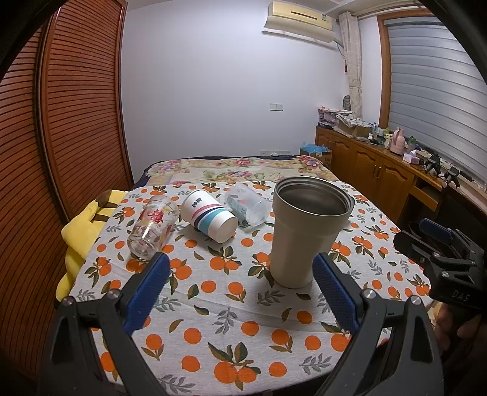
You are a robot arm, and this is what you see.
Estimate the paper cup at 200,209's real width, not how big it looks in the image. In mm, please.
56 mm.
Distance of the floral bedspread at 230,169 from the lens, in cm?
132.4 cm.
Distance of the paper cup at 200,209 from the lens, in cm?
30.1 cm.
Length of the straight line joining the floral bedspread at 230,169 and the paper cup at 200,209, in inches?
41.4 in.
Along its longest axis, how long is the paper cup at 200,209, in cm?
10.1 cm.
